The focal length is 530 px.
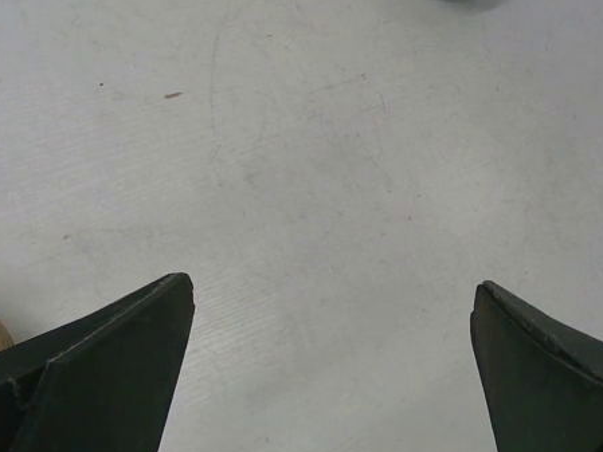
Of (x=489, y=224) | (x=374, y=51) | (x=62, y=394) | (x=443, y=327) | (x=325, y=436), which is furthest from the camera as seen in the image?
(x=374, y=51)

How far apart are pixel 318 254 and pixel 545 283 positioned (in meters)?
0.172

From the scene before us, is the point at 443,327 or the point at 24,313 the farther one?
the point at 443,327

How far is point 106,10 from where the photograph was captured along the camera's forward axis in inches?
15.92

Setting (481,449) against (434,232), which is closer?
(481,449)

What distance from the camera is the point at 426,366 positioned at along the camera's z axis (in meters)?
0.351

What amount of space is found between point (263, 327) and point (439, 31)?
11.24 inches

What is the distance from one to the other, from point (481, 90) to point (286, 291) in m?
0.232

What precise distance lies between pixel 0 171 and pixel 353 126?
242 mm

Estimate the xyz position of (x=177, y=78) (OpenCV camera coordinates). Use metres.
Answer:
(-0.089, -0.108, 0.394)

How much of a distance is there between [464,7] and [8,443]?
0.471 meters

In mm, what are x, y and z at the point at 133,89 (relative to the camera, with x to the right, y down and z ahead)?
(-119, -98, 387)

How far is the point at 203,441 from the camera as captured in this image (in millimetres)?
322

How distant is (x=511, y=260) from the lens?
0.382 meters

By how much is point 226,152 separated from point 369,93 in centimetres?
12.2

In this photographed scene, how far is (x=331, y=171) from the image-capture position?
0.386 m

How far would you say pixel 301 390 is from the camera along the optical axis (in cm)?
33.7

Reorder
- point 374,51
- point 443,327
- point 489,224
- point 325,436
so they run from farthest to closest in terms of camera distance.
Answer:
point 374,51 > point 489,224 > point 443,327 > point 325,436

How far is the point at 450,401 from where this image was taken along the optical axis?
0.345 metres

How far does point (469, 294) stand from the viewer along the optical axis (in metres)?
0.370

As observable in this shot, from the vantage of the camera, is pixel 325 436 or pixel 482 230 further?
pixel 482 230

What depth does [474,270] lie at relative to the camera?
14.80 inches

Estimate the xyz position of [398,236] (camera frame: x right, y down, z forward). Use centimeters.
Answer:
(7.0, 0.8, 37.7)
